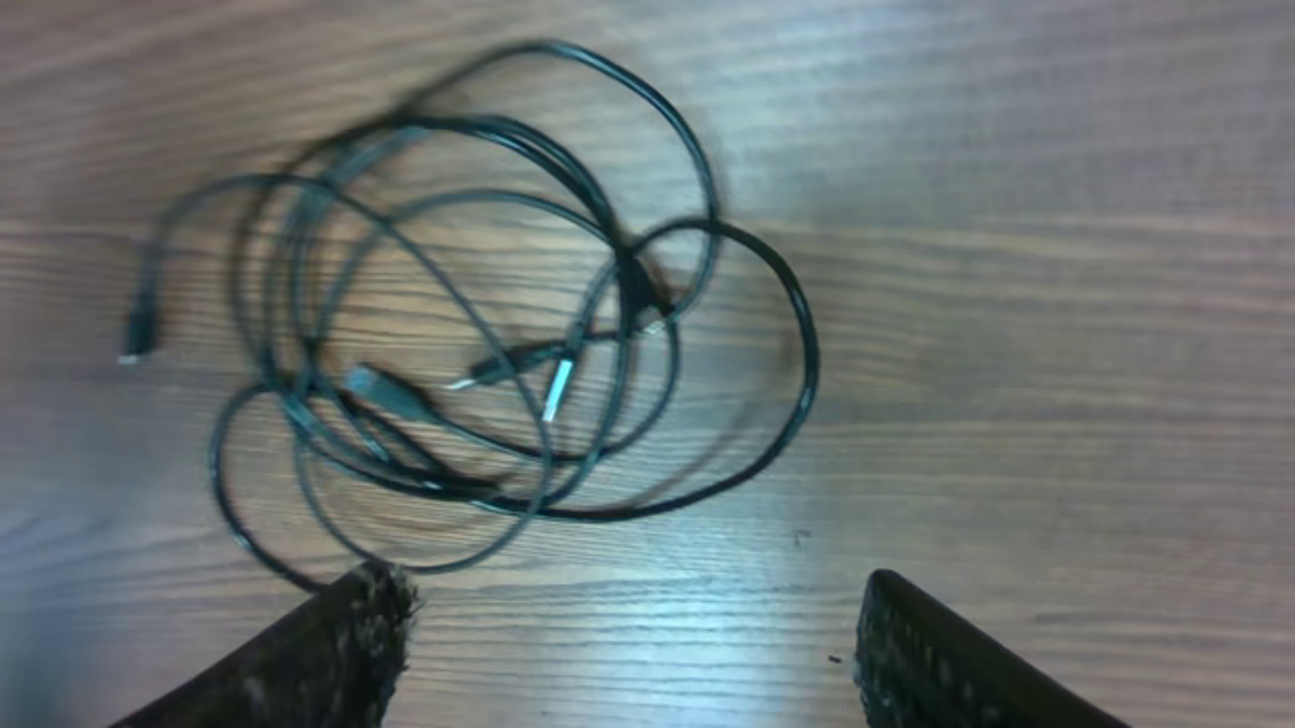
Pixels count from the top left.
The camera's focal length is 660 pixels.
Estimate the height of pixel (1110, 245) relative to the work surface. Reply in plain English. It's 0.000 m up.
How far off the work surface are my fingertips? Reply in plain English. I'd estimate 0.192 m.
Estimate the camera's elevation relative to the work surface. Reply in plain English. It's 0.272 m up.
